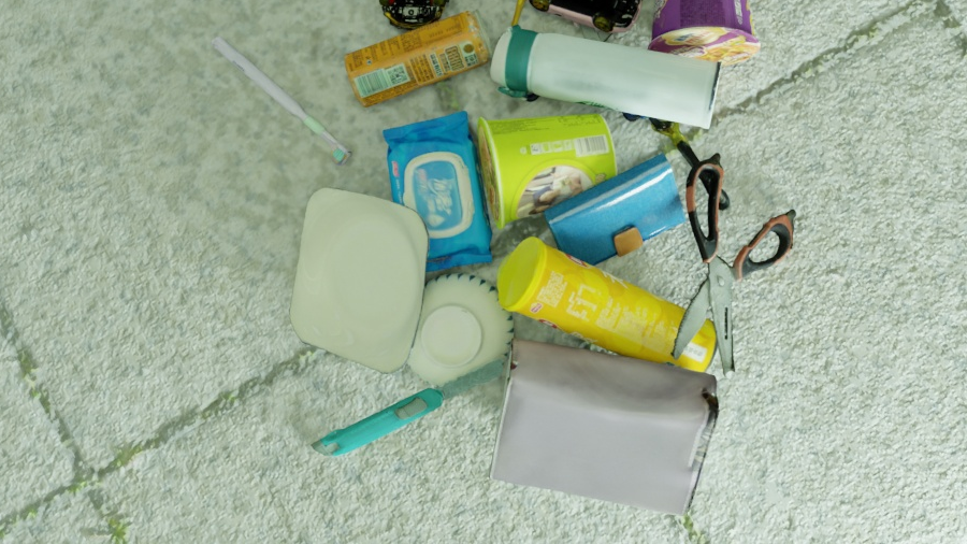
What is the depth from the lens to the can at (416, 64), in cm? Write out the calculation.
Edges: (350, 82), (482, 33)
True size across the line of sight ~ 14.4 cm
Apparent size = sqrt((482 - 350)**2 + (82 - 33)**2) = 141 px
Focal length ~ 990 px
Distance from the camera = focal length * true size / apparent size = 990 * 14.4 / 141 = 101.1 cm
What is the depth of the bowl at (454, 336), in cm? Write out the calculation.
Edges: (443, 275), (443, 385)
True size across the line of sight ~ 10.9 cm
Apparent size = 385 - 275 = 110 px
Distance from the camera = focal length * true size / apparent size = 990 * 10.9 / 110 = 98.1 cm
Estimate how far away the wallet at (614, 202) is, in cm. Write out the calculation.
Edges: (557, 245), (677, 186)
True size across the line of sight ~ 13.2 cm
Apparent size = sqrt((677 - 557)**2 + (245 - 186)**2) = 134 px
Distance from the camera = focal length * true size / apparent size = 990 * 13.2 / 134 = 97.5 cm
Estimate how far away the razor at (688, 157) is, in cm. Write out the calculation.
Edges: (653, 118), (728, 208)
True size across the line of sight ~ 12.0 cm
Apparent size = sqrt((728 - 653)**2 + (208 - 118)**2) = 117 px
Distance from the camera = focal length * true size / apparent size = 990 * 12.0 / 117 = 101.5 cm
